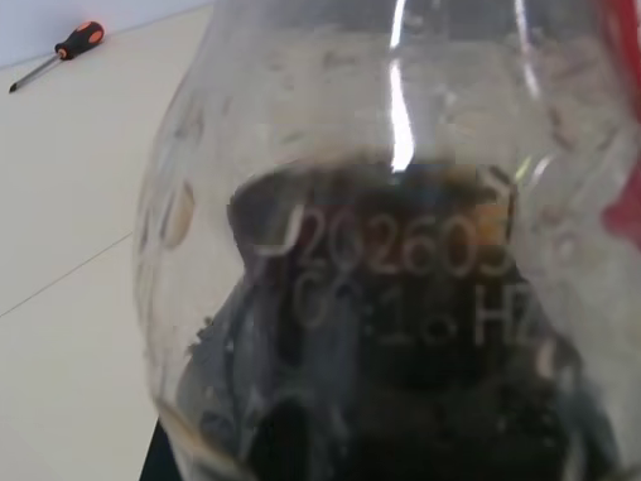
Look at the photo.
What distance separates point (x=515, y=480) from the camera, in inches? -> 3
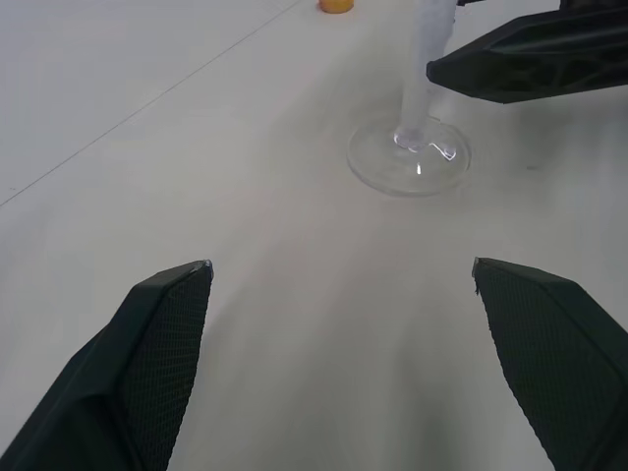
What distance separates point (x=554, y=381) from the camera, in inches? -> 3
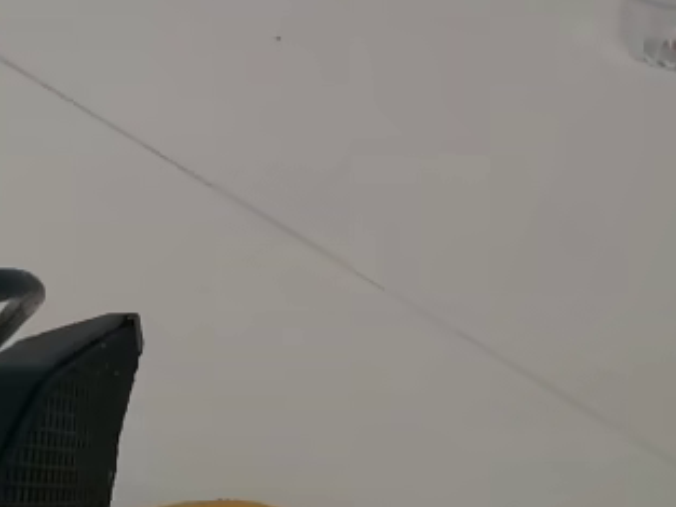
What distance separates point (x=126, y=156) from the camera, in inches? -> 17
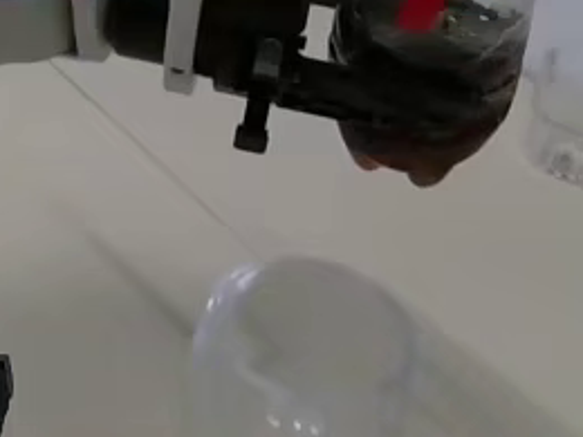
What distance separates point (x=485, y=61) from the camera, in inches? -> 12
